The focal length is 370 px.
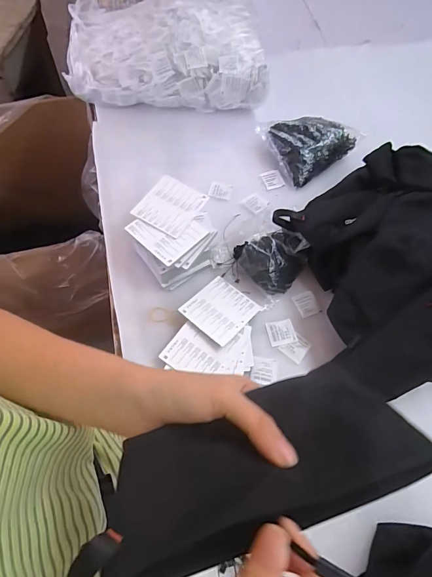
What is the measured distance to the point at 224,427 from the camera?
0.240m

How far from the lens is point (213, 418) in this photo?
0.241 metres

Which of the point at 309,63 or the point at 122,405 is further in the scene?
the point at 309,63

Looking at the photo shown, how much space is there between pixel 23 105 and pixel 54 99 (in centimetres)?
8.3

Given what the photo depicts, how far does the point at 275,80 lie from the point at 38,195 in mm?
862

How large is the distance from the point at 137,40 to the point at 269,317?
616 mm

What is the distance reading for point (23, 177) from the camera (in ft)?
3.989

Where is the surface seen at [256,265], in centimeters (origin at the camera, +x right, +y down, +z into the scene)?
(6.4, -3.7, 58.7)

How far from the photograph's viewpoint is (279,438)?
0.222 meters

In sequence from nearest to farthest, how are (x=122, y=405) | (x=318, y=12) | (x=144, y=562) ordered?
(x=144, y=562) < (x=122, y=405) < (x=318, y=12)

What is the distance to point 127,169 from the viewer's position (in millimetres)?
709

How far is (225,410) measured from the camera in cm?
23.4

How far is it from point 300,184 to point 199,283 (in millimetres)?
295

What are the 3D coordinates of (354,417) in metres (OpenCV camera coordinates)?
(0.085, 0.079, 0.226)

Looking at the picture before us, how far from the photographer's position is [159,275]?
58.1 centimetres

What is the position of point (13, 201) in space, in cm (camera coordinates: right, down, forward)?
(-69.7, -29.8, 126.2)

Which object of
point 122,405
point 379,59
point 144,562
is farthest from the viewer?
point 379,59

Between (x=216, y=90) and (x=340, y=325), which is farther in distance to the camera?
(x=216, y=90)

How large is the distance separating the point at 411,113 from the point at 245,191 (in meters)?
0.593

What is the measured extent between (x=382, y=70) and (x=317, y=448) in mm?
1034

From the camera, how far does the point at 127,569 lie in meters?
0.183

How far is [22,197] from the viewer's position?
1.263 meters
